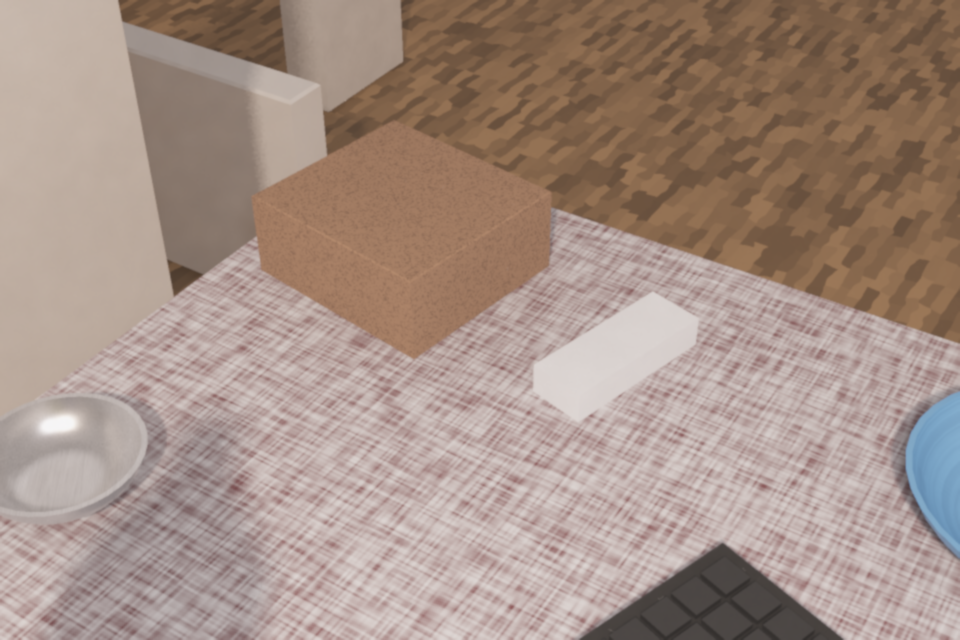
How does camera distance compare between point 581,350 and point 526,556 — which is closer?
point 526,556

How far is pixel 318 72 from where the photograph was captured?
7.651ft

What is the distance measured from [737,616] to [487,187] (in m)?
0.316

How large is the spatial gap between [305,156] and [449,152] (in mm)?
947

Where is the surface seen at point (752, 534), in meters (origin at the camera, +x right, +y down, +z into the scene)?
(0.134, 0.105, 0.643)

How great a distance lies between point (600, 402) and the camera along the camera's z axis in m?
0.715

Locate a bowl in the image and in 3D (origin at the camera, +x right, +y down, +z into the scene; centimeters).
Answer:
[67,456], at (-21.5, 7.1, 68.4)

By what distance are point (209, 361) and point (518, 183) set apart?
8.35 inches

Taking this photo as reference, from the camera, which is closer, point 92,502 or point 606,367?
point 92,502

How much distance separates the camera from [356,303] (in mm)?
762

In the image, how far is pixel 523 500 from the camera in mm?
662

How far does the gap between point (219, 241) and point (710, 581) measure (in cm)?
142.1

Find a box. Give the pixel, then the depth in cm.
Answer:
(403, 235), 75.0 cm

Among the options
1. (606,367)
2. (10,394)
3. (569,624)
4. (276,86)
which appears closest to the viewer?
(569,624)

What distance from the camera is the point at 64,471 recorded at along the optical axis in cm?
67.5

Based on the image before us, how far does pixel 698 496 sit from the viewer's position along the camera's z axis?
2.178 ft

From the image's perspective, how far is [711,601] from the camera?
23.18 inches

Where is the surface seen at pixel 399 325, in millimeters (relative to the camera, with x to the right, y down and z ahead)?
(-46, 3, 743)

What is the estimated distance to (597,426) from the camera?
705mm
